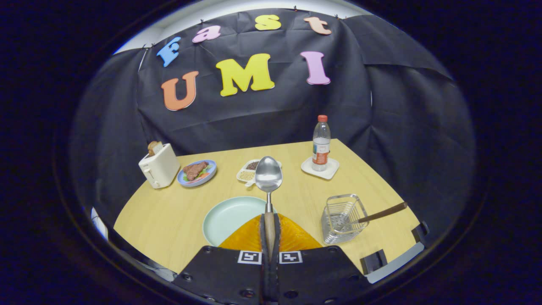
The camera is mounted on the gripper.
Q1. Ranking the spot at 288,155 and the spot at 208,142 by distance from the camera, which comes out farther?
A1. The spot at 208,142.

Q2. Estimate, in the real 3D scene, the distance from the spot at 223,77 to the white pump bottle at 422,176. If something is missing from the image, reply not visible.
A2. not visible

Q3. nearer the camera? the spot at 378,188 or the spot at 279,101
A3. The spot at 378,188.

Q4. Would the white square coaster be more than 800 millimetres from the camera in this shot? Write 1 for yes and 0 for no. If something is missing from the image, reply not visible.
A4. 0

